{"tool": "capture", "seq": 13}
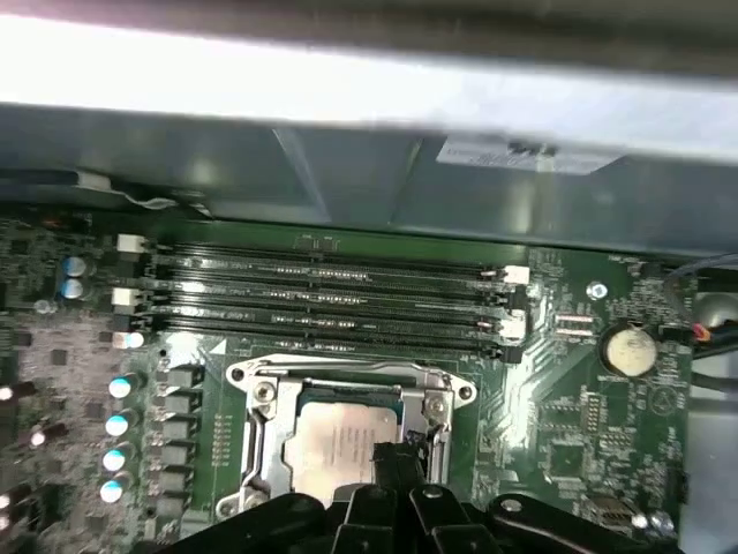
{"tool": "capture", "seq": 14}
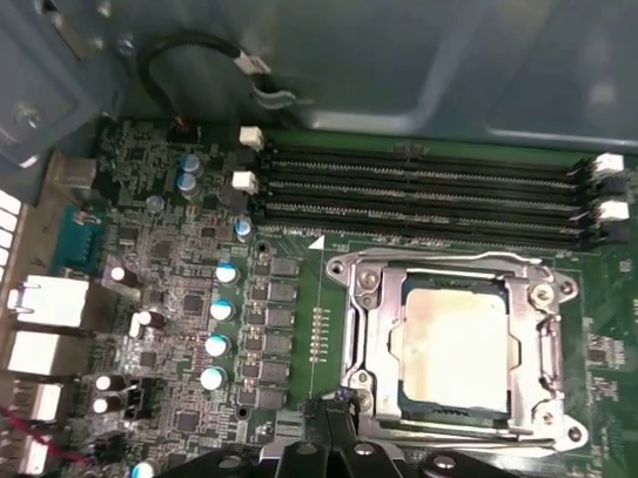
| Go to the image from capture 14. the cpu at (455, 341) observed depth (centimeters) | 18.3 |
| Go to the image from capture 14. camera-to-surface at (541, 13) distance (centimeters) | 14.2 |
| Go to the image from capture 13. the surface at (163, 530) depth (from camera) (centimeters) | 18.9 |
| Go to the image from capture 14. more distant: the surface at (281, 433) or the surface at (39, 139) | surface at (281, 433) |
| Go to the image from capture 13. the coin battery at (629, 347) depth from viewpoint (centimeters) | 18.8 |
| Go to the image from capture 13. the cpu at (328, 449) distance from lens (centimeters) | 18.4 |
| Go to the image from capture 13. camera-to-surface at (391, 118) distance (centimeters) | 4.0 |
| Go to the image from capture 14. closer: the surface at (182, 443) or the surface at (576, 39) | surface at (576, 39) |
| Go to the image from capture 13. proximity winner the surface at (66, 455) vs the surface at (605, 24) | surface at (605, 24) |
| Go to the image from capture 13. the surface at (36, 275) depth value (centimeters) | 19.0 |
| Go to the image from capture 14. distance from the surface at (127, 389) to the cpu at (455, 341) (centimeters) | 12.9 |
